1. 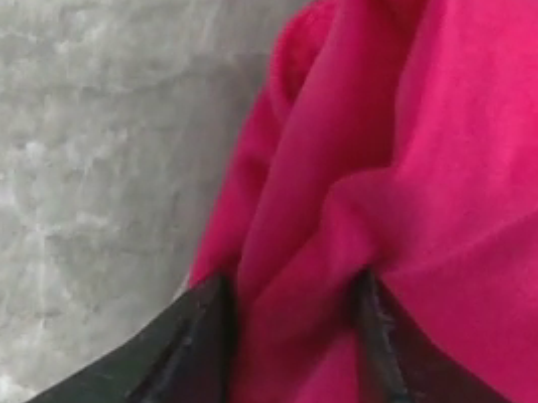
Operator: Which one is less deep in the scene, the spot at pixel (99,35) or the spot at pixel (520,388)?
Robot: spot at pixel (99,35)
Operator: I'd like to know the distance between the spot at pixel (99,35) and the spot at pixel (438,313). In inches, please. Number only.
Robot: 3.2
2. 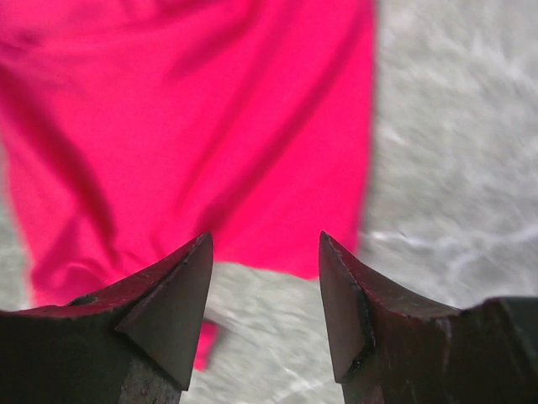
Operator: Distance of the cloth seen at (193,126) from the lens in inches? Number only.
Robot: 9.4
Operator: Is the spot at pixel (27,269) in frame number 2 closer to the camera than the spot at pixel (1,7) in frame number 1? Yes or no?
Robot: no
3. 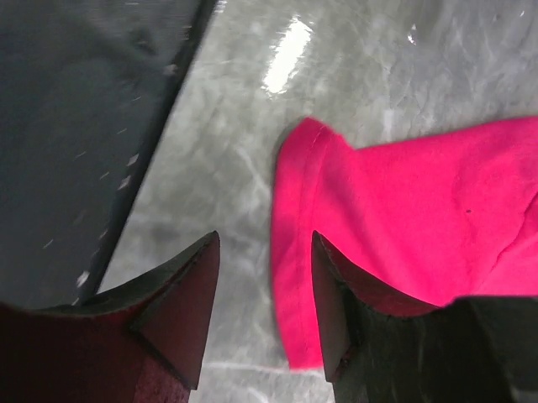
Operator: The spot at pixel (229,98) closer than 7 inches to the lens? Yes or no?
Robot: yes
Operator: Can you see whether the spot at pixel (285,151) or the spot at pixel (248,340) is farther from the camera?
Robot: spot at pixel (248,340)
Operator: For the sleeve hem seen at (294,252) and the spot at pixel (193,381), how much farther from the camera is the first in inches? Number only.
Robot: 2.5
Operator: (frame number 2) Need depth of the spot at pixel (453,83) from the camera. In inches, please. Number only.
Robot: 7.6
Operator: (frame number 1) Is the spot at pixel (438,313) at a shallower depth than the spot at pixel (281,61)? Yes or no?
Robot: no
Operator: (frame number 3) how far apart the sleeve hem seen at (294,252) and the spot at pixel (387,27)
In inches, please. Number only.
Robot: 4.5
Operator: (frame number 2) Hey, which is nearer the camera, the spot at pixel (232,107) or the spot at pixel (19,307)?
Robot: spot at pixel (232,107)
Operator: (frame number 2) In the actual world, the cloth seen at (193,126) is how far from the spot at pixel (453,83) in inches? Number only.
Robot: 6.7
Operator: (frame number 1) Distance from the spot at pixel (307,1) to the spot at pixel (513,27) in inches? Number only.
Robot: 1.4
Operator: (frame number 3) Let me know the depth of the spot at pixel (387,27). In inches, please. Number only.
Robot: 5.8
